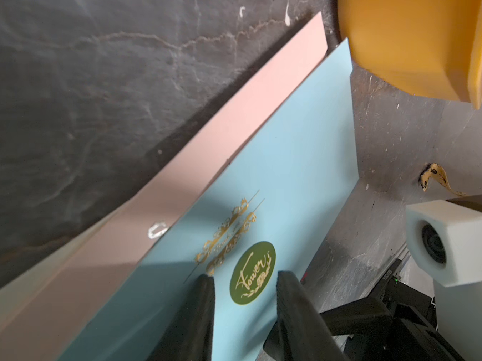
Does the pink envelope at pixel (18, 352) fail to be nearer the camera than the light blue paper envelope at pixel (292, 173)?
no
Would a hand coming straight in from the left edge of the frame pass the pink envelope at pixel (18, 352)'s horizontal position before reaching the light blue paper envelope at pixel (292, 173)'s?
yes
